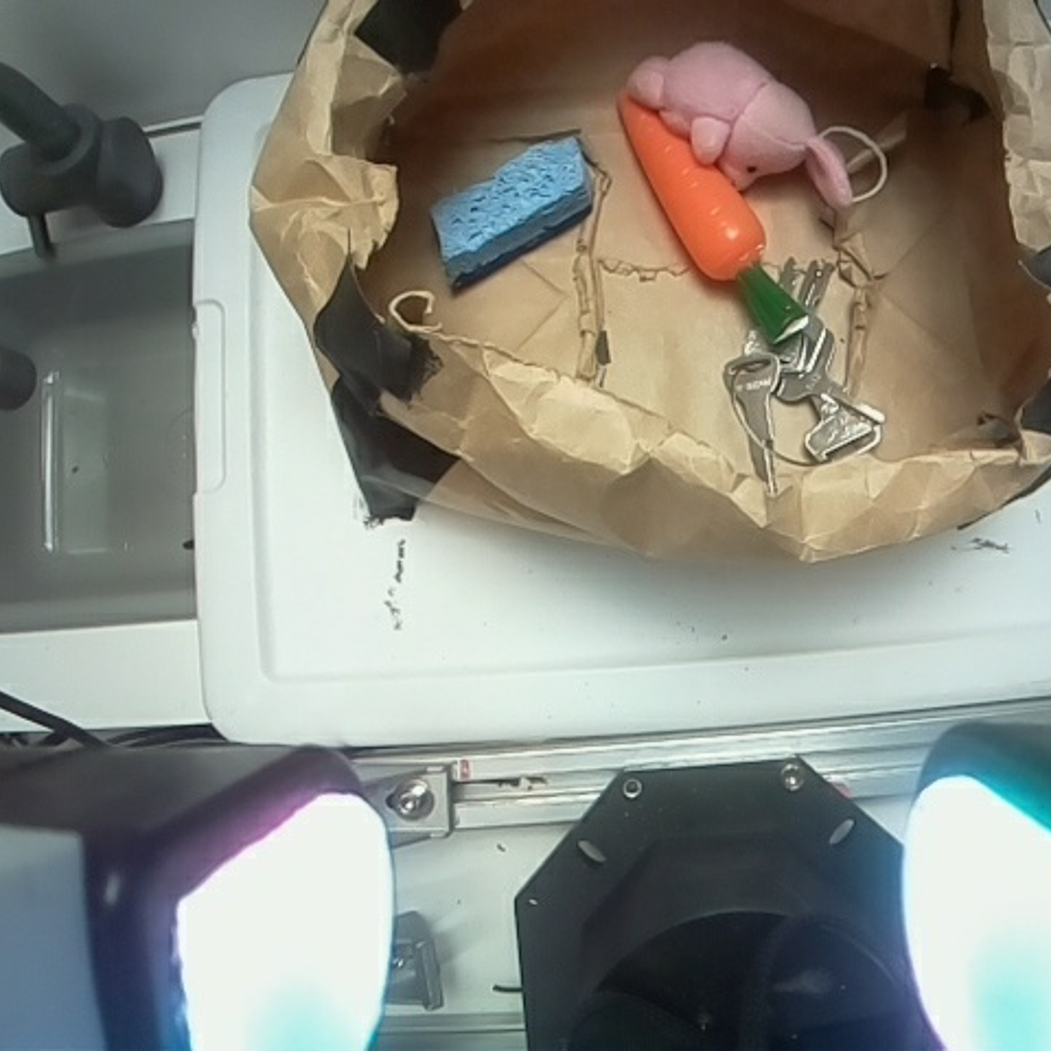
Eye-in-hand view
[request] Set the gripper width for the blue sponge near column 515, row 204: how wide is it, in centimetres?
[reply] 3.3 cm or so.
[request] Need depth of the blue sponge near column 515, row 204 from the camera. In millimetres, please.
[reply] Approximately 287 mm.
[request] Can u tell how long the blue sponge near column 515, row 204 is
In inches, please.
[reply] Looks like 2.8 in.
